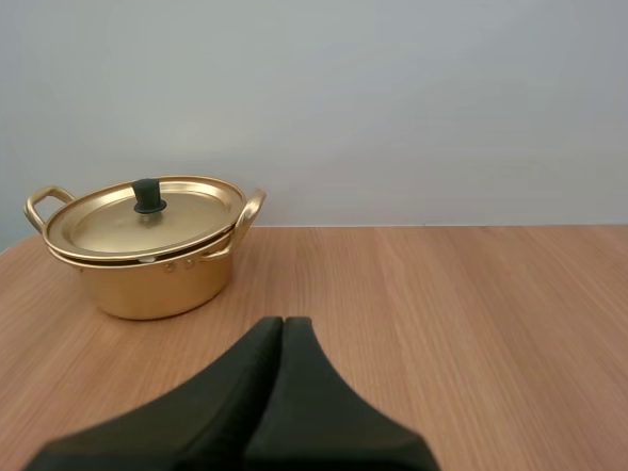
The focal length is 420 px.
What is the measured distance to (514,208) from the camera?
0.492 m

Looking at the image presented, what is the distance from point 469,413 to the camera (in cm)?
26.4

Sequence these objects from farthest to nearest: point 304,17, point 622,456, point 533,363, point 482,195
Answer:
point 482,195 > point 304,17 > point 533,363 > point 622,456

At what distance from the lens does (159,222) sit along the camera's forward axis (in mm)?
353

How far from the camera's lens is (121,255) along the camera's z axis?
308 millimetres

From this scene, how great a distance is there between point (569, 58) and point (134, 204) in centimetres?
45.1

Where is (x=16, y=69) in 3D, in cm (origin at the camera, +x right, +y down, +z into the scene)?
(-29.4, -16.5, 41.7)

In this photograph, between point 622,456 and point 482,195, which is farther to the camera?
point 482,195

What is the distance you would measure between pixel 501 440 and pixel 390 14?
1.190 feet

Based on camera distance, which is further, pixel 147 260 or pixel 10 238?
pixel 10 238

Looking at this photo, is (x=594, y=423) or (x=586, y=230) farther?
(x=586, y=230)

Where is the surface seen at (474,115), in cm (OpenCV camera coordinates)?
(17.2, -12.8, 43.3)

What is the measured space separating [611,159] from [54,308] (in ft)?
1.975

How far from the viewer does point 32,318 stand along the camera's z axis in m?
0.369

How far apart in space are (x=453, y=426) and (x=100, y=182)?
0.439 m

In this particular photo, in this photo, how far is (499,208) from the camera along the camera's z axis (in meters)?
0.492

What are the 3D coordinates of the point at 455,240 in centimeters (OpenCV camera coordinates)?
(16.1, 0.5, 46.5)

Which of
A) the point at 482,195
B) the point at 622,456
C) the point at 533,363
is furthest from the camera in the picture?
the point at 482,195

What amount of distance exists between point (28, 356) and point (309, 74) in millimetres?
345

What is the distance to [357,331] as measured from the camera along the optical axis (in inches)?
13.30

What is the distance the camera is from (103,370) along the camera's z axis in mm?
311

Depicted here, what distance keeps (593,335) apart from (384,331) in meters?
0.168

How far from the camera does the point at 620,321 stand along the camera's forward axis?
33.5 cm
